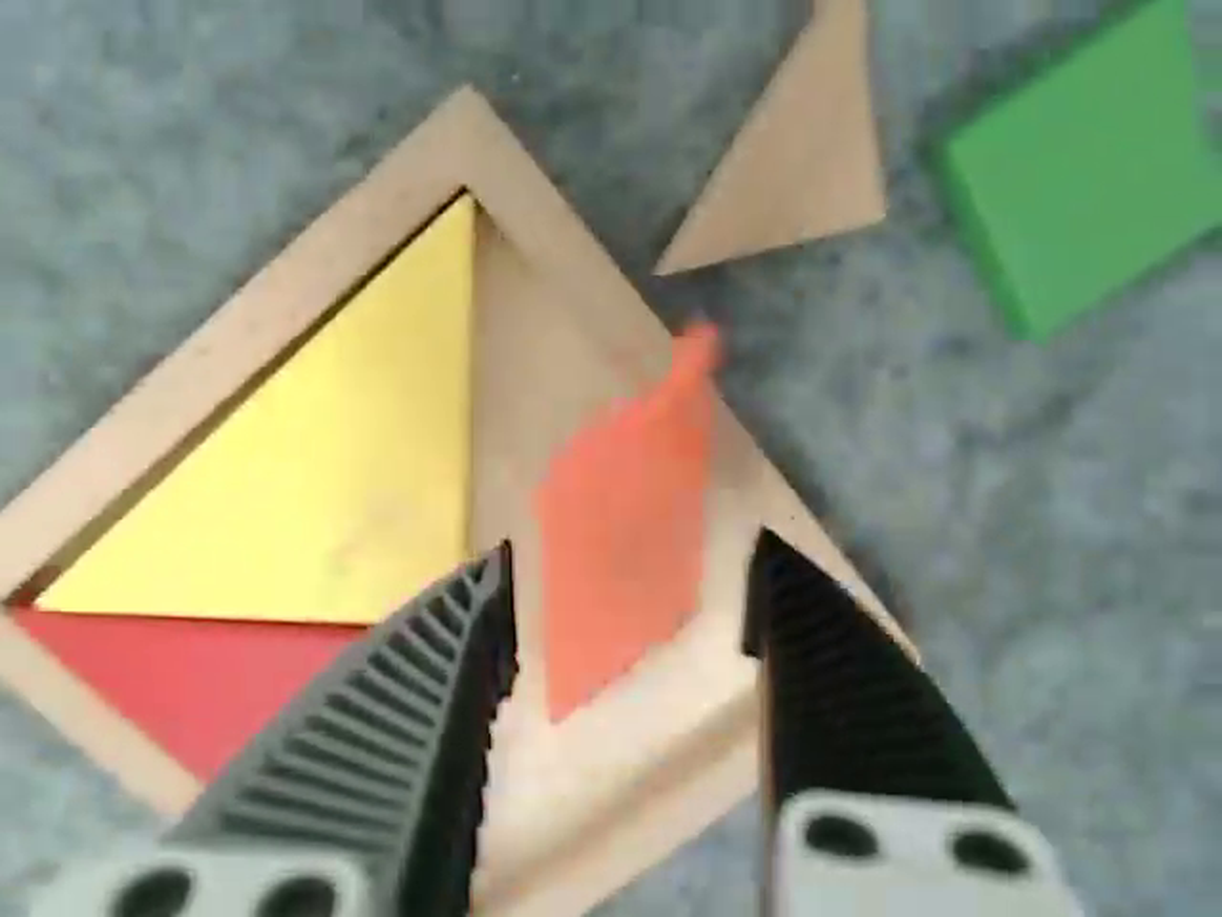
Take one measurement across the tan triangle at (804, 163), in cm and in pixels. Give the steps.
Actual size ≈ 2.5 cm
Endpoints: (743, 126), (885, 212)
Apparent size = √((885 - 743)² + (212 - 126)²) = 166 px
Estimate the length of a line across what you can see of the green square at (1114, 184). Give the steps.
Actual size ≈ 3.4 cm
Endpoints: (1043, 69), (1162, 262)
Apparent size = √((1162 - 1043)² + (262 - 69)²) = 227 px
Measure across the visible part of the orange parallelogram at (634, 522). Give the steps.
Actual size ≈ 2.8 cm
Endpoints: (537, 515), (705, 528)
Apparent size = √((705 - 537)² + (528 - 515)²) = 169 px
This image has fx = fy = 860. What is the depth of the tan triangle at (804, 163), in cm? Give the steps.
Distance from the camera = focal length · actual size / apparent size = 860 · 2.5 / 166 = 13.0 cm
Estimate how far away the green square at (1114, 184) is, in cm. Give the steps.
Distance from the camera = focal length · actual size / apparent size = 860 · 3.4 / 227 = 12.9 cm
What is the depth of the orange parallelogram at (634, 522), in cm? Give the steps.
Distance from the camera = focal length · actual size / apparent size = 860 · 2.8 / 169 = 14.2 cm
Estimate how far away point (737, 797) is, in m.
0.154
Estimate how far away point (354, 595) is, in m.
0.140
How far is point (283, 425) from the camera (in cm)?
12.9
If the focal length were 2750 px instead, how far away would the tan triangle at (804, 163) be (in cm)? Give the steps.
Distance from the camera = focal length · actual size / apparent size = 2750 · 2.5 / 166 = 41.4 cm
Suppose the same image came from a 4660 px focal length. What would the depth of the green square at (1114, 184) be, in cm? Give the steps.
Distance from the camera = focal length · actual size / apparent size = 4660 · 3.4 / 227 = 69.8 cm
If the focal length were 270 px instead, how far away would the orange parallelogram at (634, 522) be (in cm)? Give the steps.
Distance from the camera = focal length · actual size / apparent size = 270 · 2.8 / 169 = 4.5 cm
